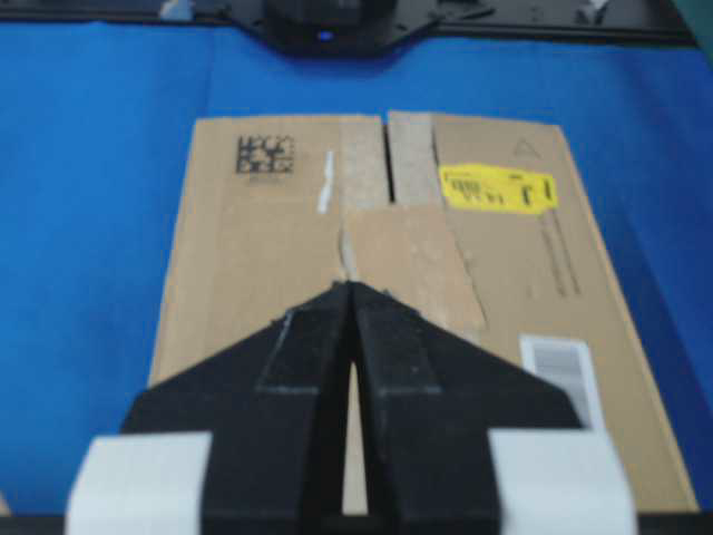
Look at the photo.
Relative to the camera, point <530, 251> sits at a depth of 13.8 in.
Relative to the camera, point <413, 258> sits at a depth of 13.2 in.
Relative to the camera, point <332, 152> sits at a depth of 15.1 in.
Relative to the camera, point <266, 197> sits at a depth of 14.3 in.
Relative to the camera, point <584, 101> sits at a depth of 24.8 in.
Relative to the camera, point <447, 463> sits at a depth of 3.2 in.
